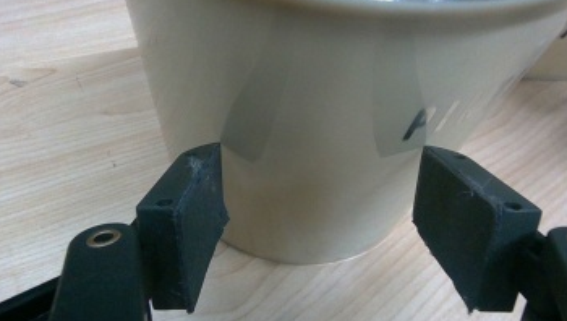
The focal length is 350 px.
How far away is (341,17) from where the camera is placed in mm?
70

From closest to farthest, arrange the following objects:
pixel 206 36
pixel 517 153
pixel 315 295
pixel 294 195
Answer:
pixel 206 36 → pixel 294 195 → pixel 315 295 → pixel 517 153

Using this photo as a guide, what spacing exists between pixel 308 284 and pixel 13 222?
0.14 m

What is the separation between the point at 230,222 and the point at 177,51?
7.2cm

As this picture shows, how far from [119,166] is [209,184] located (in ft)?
0.39

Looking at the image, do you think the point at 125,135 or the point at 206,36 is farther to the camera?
the point at 125,135

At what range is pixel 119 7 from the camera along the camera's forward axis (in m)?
0.28

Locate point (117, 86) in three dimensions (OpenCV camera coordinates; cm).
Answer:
(-10.4, -4.6, 22.0)

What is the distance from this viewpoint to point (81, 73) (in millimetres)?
223

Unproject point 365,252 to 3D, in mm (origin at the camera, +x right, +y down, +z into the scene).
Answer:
(39, 44, 169)

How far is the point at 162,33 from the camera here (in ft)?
0.31

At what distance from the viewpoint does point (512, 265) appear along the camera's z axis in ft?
0.23

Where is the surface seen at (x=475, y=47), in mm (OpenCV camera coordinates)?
(45, -26, 81)

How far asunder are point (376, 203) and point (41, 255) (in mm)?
142

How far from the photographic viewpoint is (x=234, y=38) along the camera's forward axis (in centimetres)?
8.0

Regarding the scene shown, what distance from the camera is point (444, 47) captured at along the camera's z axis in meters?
0.08

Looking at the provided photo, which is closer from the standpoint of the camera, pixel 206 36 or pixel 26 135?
pixel 206 36

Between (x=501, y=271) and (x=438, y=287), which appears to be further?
(x=438, y=287)

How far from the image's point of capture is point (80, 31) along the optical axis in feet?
0.82

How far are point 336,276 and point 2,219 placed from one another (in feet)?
0.50

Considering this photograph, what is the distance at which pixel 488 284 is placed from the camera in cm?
7.3

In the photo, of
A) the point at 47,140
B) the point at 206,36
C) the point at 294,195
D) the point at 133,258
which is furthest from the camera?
the point at 47,140
